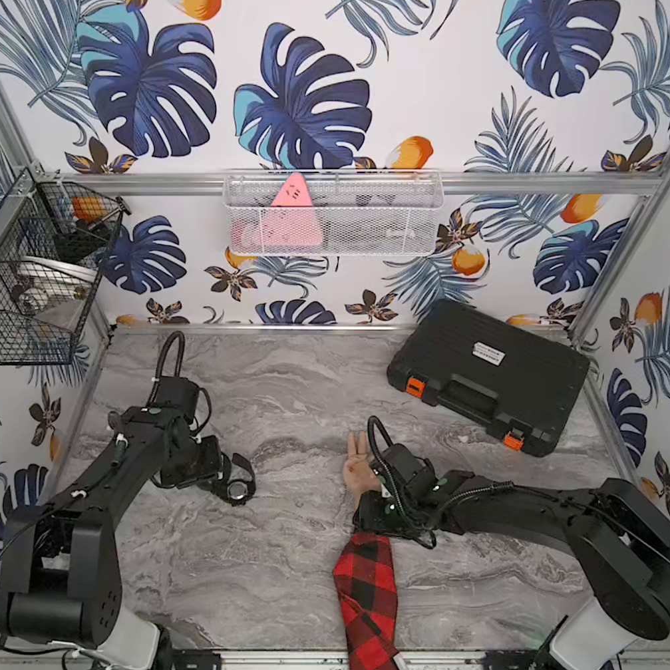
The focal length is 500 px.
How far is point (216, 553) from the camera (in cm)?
88.9
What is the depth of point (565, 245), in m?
1.092
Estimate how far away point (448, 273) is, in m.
1.159
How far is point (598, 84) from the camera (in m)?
0.833
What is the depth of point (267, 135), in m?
0.901
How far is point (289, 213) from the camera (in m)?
0.942
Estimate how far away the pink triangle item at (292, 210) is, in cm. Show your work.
Opposite edges: (292, 173), (292, 246)
True span: about 13.3 cm
Apparent span = 246 - 173 = 73 px
Distance from the camera = focal length * true span / apparent span = 500 * 13.3 / 73 = 91.1 cm
